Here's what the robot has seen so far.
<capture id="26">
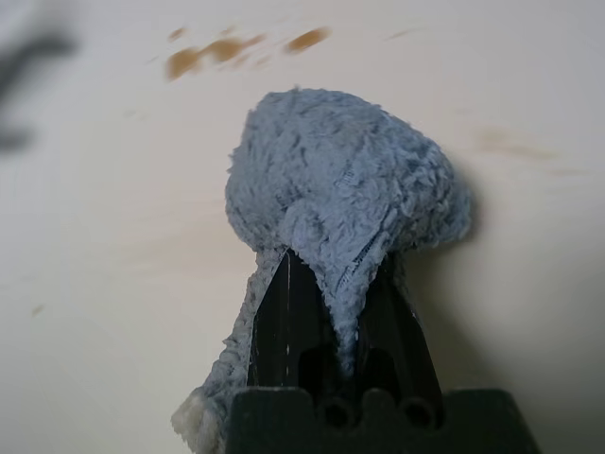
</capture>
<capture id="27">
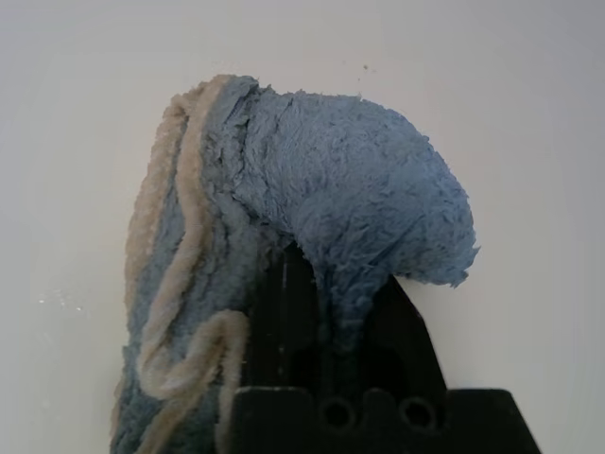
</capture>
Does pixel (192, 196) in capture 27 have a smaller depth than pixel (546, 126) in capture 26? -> yes
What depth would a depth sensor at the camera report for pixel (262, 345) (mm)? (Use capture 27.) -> 77
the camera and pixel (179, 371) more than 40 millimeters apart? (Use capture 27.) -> yes
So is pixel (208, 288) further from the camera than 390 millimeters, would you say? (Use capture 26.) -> no
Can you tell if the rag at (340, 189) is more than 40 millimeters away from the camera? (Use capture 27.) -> yes
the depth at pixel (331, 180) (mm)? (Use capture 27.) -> 92
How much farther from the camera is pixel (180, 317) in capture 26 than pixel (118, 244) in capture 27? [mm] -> 31
